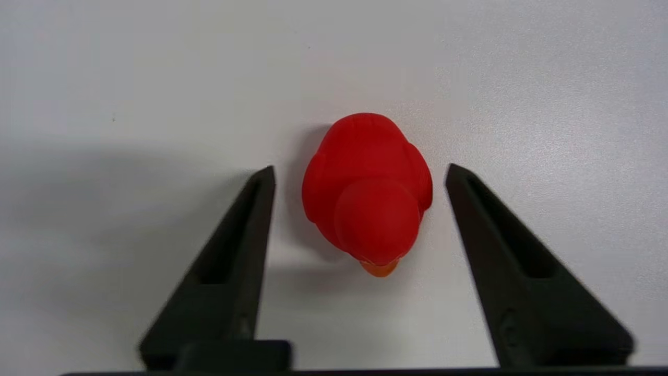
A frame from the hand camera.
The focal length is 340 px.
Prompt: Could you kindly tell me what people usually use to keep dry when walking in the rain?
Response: People usually use an umbrella or a raincoat to keep dry in the rain.

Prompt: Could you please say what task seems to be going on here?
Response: Picking up a small red toy

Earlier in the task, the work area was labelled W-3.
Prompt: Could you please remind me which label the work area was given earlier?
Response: The work area was labelled W-3.

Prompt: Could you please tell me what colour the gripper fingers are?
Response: Black

Prompt: Work out how far the spot at (121, 217) is from the camera's viewpoint.
Response: ~13.6 cm

Prompt: Where along the depth axis is the duck at pixel (368, 194), counting from the camera?
Response: ~9.8 cm

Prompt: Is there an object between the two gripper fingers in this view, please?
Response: Yes, there is an object between the two fingers.

Prompt: In terms of depth, which comes first from the camera: the spot at (327, 153) or the spot at (446, 255)?
Response: the spot at (327, 153)

